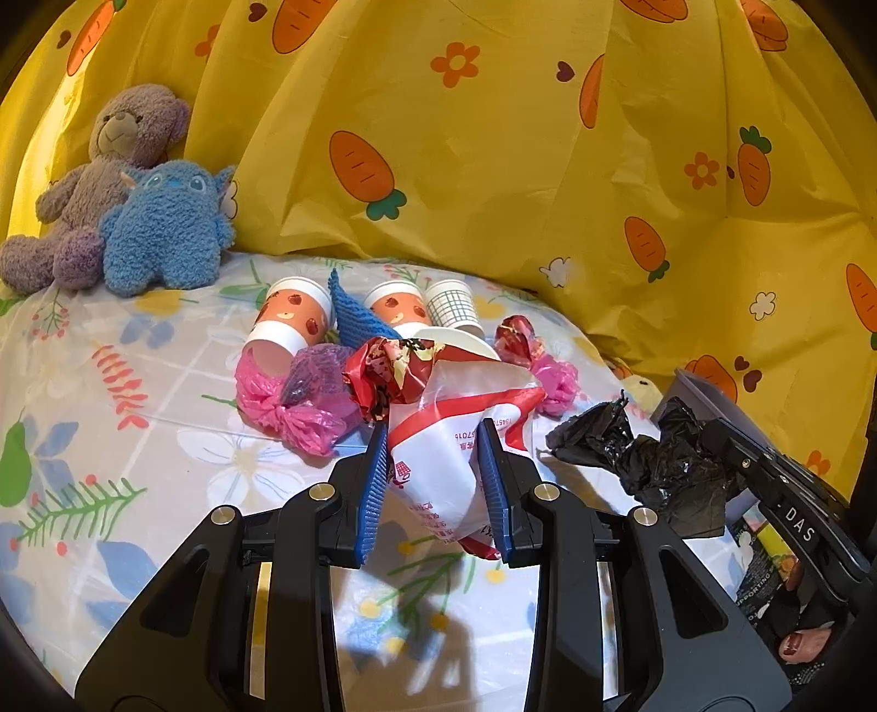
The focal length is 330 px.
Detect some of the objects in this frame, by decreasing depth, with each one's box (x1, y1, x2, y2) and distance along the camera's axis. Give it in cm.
1. white checkered paper cup: [424, 279, 485, 340]; 36.9 cm
2. orange paper cup: [364, 280, 432, 338]; 31.3 cm
3. pink plastic bag: [494, 315, 579, 417]; 30.7 cm
4. orange paper cup: [244, 277, 333, 376]; 25.2 cm
5. pink plastic bag: [235, 344, 362, 456]; 19.8 cm
6. black plastic bag: [546, 395, 739, 538]; 15.3 cm

